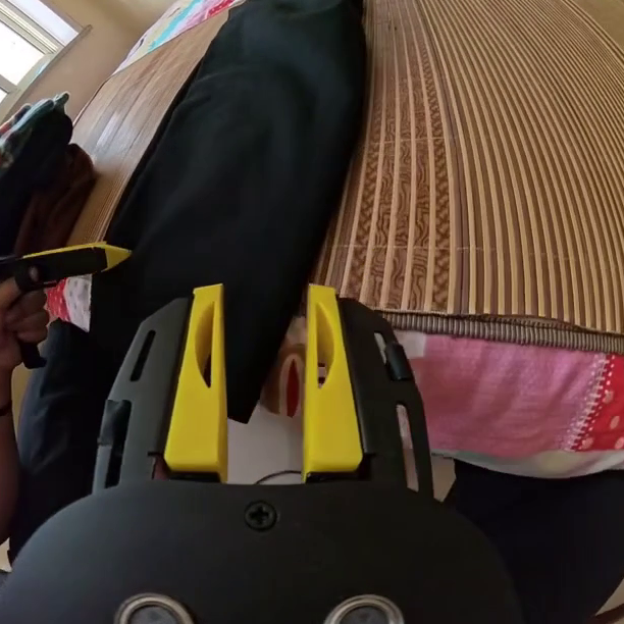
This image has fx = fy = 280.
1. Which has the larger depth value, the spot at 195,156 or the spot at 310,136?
The spot at 195,156
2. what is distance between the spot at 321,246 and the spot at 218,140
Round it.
19cm
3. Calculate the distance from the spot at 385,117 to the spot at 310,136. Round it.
8cm
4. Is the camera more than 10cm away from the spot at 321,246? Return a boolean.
True
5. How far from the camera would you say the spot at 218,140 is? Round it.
27cm
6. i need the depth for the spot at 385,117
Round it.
23cm
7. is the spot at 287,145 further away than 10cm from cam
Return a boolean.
True
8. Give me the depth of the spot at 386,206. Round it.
21cm
